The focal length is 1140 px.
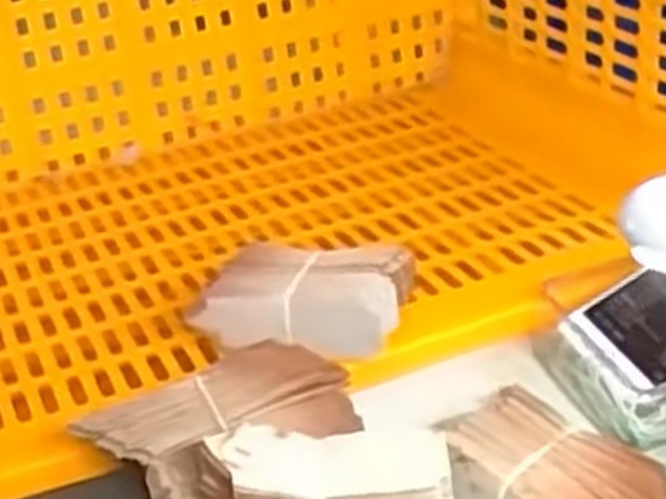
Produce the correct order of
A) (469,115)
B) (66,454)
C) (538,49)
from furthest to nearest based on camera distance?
(469,115) > (538,49) > (66,454)

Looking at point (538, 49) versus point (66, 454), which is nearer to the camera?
point (66, 454)

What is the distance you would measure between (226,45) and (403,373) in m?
0.363

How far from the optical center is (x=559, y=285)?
0.671 meters

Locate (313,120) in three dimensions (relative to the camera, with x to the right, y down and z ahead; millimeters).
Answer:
(-17, -107, 953)

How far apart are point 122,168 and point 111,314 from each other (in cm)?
22.6

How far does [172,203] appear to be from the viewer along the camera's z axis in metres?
0.826

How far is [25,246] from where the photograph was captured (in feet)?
2.609

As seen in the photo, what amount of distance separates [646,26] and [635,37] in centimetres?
1.7

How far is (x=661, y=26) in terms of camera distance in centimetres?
74.9

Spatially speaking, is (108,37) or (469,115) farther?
(469,115)

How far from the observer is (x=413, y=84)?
978mm

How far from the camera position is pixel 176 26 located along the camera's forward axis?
2.936 feet

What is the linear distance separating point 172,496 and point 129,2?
46.4cm

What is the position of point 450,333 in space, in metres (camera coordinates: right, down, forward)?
(0.067, 0.048, 0.656)

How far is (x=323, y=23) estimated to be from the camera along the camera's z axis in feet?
3.073

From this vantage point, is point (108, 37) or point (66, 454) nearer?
point (66, 454)

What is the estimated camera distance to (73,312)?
2.309ft

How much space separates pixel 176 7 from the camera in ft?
2.905

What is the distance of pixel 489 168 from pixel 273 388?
13.21 inches

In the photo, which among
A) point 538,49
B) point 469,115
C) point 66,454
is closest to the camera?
point 66,454

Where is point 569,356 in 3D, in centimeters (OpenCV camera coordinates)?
(12.9, 5.8, 62.4)
